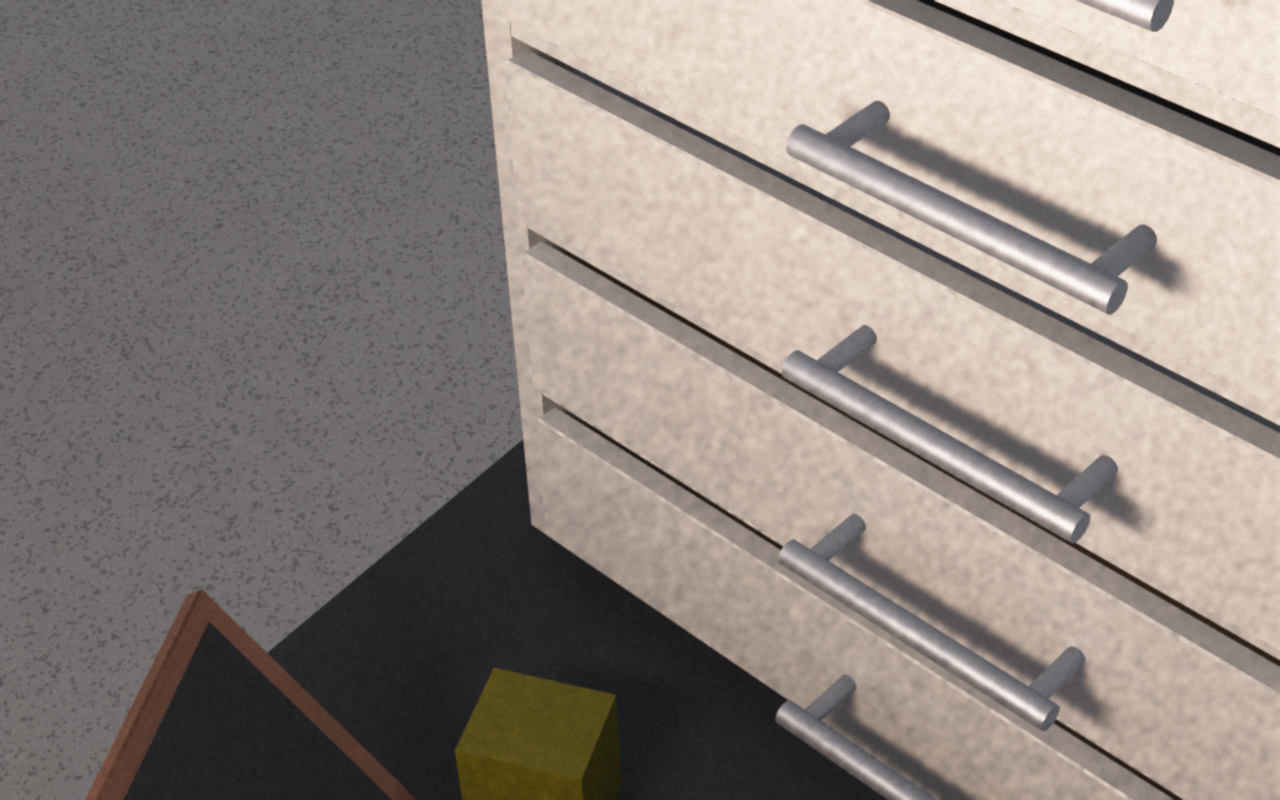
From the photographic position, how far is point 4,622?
215.7 centimetres

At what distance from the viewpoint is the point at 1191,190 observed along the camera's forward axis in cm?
59.4

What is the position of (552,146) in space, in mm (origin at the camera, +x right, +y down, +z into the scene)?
(-34, -100, 811)

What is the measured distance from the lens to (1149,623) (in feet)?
2.313

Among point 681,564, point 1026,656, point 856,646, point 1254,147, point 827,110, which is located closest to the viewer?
point 1254,147

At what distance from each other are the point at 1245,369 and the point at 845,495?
21.0 cm

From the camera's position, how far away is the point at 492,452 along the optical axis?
232.6cm

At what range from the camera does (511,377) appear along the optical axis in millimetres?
2420

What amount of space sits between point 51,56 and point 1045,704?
253.7 cm

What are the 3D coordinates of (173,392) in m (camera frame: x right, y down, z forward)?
(-0.548, -0.009, 2.419)

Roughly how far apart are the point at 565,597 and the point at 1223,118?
469 millimetres

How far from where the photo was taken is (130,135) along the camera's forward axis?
281.9cm

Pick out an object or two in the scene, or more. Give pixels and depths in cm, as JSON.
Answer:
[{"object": "block", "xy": [539, 742], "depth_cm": 83.4}]

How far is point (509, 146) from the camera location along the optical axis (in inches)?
33.60

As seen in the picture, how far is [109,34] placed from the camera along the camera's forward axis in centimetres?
301.5

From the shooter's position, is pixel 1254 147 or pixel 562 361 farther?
pixel 562 361

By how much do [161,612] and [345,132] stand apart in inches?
34.65

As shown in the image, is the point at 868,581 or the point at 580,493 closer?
the point at 868,581
